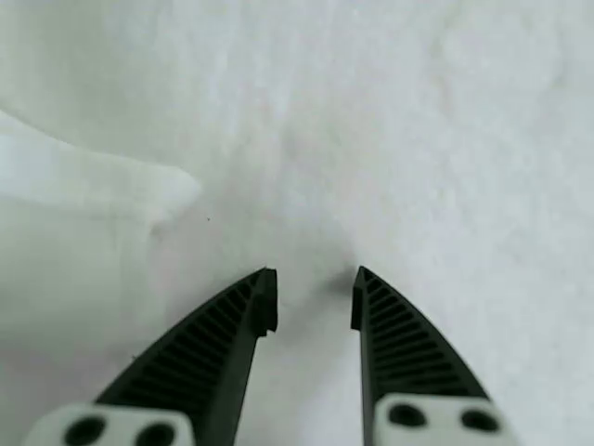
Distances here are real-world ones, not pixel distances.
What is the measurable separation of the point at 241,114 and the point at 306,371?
84 mm

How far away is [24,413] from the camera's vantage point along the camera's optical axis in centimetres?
15.0

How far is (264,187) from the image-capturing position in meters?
0.13

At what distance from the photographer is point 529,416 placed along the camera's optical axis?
5.07 inches

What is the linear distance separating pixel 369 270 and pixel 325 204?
0.079 ft

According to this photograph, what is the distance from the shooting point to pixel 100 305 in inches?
5.54

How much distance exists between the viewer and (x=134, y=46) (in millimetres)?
129

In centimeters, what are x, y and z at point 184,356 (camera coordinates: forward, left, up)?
(9.2, 2.5, -2.9)

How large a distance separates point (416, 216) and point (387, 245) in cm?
1.2

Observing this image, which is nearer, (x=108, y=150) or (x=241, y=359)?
(x=241, y=359)

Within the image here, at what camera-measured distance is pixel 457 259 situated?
127 millimetres

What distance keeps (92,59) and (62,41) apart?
11 mm

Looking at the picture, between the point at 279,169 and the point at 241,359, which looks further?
the point at 279,169

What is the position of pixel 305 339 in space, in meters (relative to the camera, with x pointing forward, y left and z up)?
(0.134, -0.003, -0.037)

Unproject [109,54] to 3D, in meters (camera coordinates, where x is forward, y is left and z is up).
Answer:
(0.131, 0.058, 0.052)

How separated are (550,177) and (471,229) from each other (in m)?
0.03

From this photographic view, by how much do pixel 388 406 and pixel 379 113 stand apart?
3.23 inches

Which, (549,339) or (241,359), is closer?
(241,359)

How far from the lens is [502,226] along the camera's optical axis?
0.12m

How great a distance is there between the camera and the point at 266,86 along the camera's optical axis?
126 millimetres

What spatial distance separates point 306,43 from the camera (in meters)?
0.12
